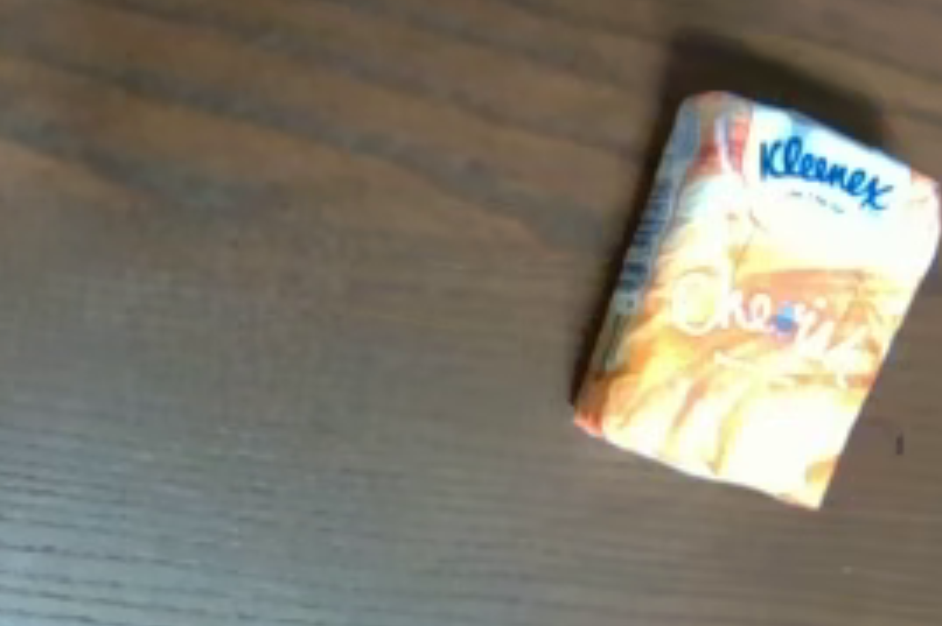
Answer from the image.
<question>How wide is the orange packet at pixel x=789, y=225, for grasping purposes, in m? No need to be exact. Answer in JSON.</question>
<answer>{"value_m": 0.06}</answer>
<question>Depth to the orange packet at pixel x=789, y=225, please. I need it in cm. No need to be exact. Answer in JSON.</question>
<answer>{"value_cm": 23}</answer>
